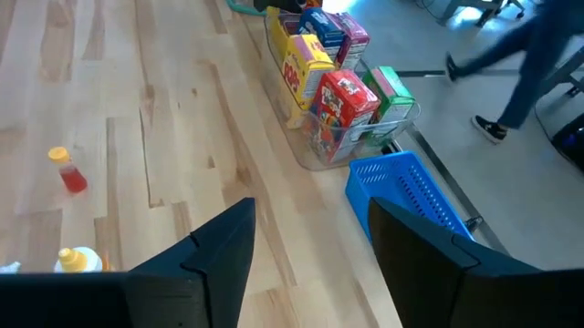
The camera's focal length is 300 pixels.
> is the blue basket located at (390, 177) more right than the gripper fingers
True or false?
true
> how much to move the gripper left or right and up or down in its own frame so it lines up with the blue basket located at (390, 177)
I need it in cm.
Move the gripper 14.2 cm right and 12.7 cm down.
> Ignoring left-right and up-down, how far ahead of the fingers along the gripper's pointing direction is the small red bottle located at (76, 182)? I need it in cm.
20.9 cm in the pointing direction.
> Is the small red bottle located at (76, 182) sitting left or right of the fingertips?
Confirmed: left.
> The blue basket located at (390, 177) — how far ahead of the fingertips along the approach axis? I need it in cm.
32.6 cm in the pointing direction.
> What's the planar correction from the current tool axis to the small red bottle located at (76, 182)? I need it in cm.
You'd move 25.4 cm left and 8.4 cm down.
